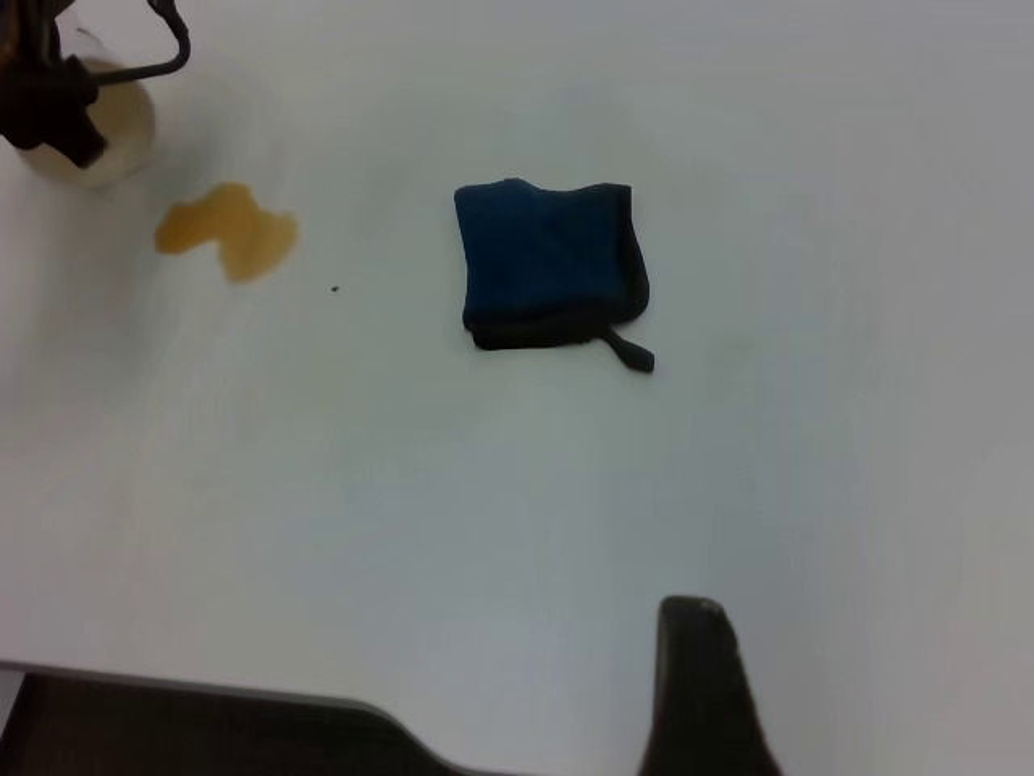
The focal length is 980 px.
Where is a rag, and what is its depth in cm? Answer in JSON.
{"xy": [546, 262], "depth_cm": 58.4}
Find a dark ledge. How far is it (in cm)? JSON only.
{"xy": [194, 738], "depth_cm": 46.7}
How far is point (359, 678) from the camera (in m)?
0.47
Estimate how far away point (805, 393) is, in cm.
54.0
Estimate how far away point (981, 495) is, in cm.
50.3
